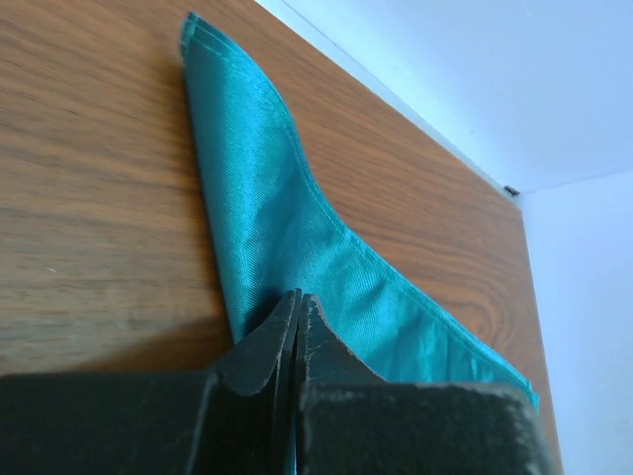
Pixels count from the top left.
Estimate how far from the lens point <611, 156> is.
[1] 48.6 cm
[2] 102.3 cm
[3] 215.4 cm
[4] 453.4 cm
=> [1]
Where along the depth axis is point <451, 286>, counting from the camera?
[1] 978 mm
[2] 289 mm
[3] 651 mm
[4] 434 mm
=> [2]
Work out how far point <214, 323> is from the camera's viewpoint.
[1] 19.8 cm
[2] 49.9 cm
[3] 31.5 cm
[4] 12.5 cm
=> [4]
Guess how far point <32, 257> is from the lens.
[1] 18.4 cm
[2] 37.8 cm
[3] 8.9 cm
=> [3]
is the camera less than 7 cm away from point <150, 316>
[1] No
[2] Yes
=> [1]
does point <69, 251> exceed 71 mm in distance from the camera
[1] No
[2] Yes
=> [2]
